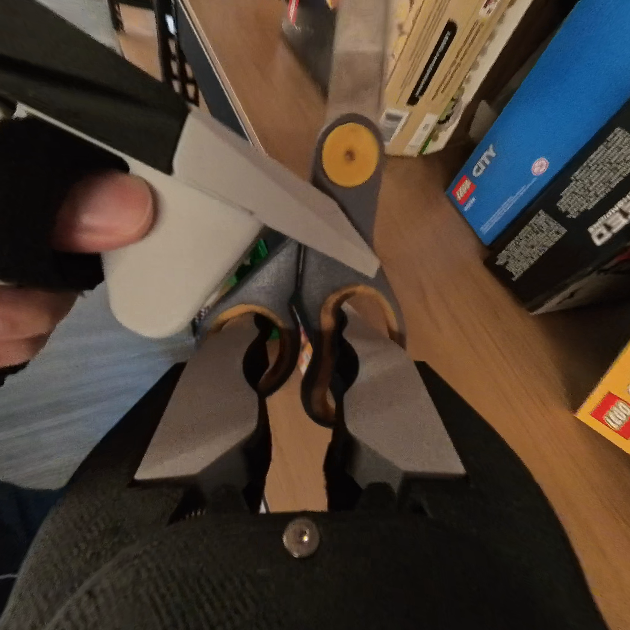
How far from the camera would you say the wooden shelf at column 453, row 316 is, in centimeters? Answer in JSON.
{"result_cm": 22.1}

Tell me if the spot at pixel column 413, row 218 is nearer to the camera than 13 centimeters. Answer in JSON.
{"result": false}

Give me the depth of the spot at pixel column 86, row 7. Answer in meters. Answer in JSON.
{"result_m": 2.791}

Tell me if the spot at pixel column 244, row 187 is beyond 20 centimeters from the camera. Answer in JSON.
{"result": false}

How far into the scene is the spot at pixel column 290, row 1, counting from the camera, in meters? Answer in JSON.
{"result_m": 0.383}

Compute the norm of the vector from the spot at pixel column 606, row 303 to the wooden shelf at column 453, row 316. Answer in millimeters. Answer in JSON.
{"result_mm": 173}

